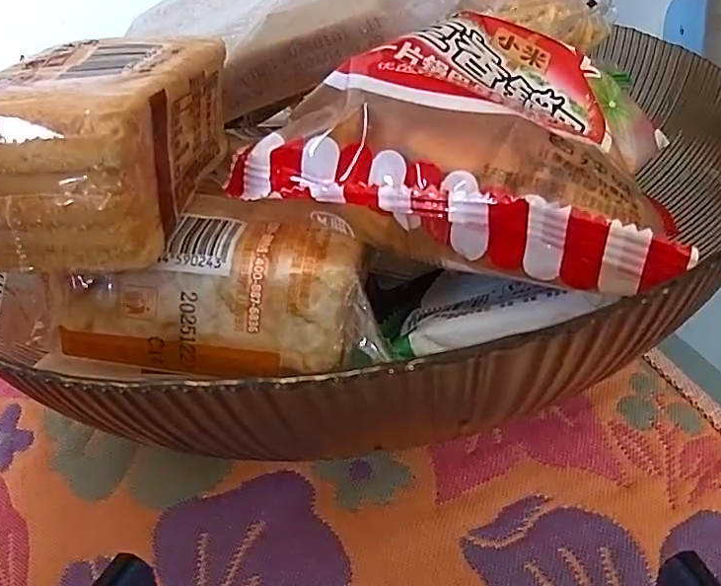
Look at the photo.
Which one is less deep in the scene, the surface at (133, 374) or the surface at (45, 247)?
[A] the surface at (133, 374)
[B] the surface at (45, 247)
B
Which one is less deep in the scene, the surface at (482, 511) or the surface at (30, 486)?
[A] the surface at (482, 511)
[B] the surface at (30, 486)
A
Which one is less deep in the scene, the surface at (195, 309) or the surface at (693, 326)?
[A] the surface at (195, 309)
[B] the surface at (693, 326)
A
